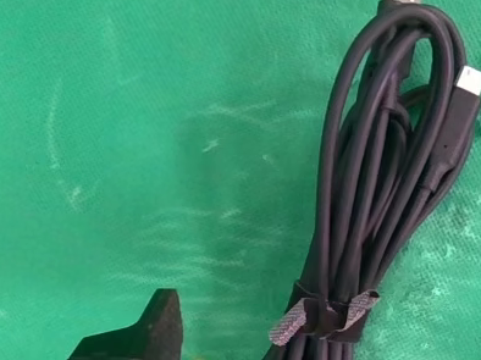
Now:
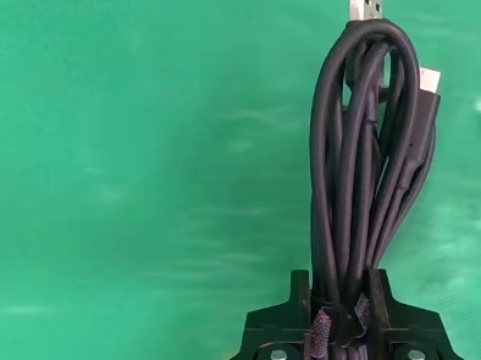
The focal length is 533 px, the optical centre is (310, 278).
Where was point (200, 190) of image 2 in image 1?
[170, 190]
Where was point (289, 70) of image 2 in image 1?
[267, 64]
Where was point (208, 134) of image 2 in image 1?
[179, 131]
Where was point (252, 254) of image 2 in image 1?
[224, 258]
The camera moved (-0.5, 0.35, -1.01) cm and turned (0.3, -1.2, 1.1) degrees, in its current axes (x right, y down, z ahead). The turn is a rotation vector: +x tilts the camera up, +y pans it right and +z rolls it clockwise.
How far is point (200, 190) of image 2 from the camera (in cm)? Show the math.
Same point in image 1: (170, 190)
Lens distortion: small
Corrected for the turn = (170, 190) rotated by (-0.3, 1.2, -1.1) degrees = (180, 196)
Shift in x = 180 - 200 = -20 px
Pixels from centre = 180 - 310 = -130 px
Depth = (focal length * move right - pixels from centre * move ahead) / shift = (533 * (-0.5) - (-130) * (-1.01)) / (-20) = (-266.5 - 131.3) / (-20) = -397.8 / (-20) = 19.9 cm
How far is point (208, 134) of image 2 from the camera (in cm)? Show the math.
Same point in image 1: (179, 131)
Lens distortion: small
Corrected for the turn = (179, 131) rotated by (-0.3, 1.2, -1.1) degrees = (188, 137)
Shift in x = 188 - 208 = -20 px
Pixels from centre = 188 - 310 = -122 px
Depth = (focal length * move right - pixels from centre * move ahead) / shift = (533 * (-0.5) - (-122) * (-1.01)) / (-20) = (-266.5 - 123.22) / (-20) = -389.72 / (-20) = 19.5 cm
